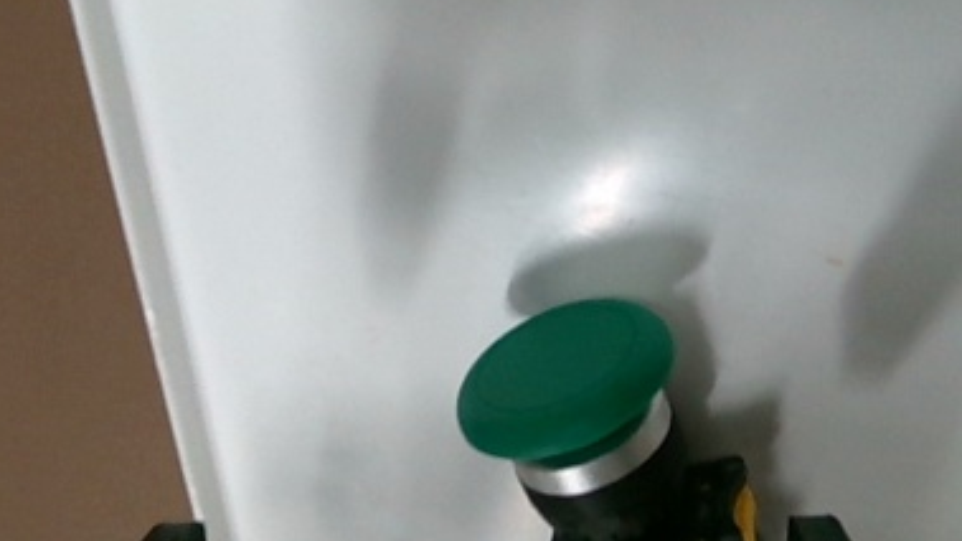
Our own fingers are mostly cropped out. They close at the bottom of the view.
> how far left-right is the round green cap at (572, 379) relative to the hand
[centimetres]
The off-center distance of the round green cap at (572, 379) from the gripper centerline is 1.2 cm right.
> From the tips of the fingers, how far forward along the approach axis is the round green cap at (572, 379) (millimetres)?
Projected onto the approach axis, the distance from the fingertips to the round green cap at (572, 379) comes to 7 mm.
